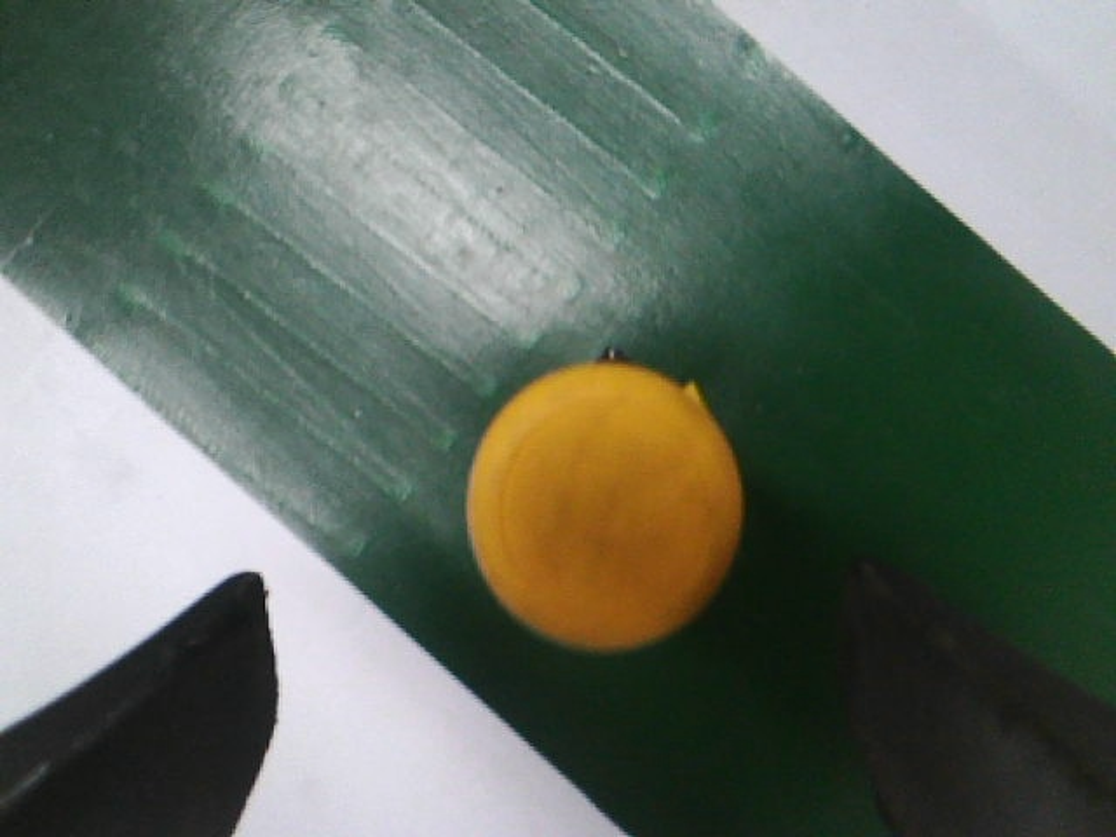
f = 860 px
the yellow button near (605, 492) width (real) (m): 0.040
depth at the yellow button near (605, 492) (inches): 4.7
